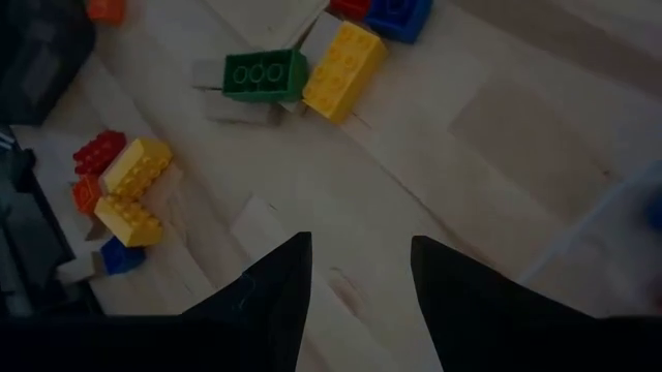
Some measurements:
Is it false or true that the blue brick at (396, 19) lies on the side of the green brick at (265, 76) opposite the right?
False.
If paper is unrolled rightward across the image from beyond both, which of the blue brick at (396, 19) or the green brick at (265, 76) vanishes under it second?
The blue brick.
